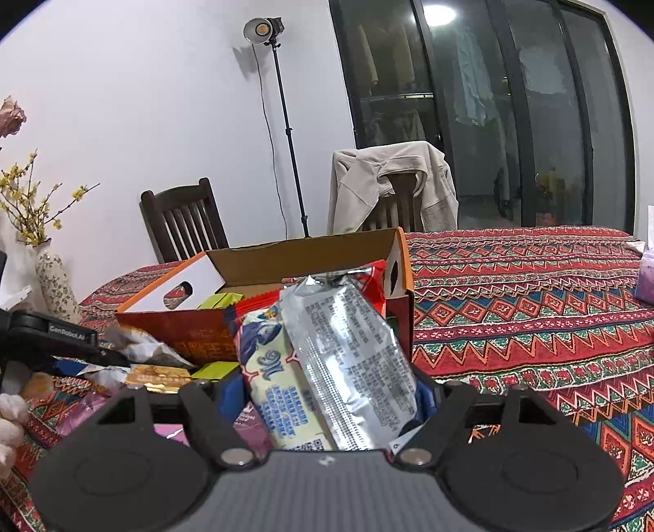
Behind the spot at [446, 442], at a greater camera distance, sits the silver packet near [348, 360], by 0.055 meters.
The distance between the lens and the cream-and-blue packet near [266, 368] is 0.119 meters.
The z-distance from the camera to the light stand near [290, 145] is 1.672 meters.
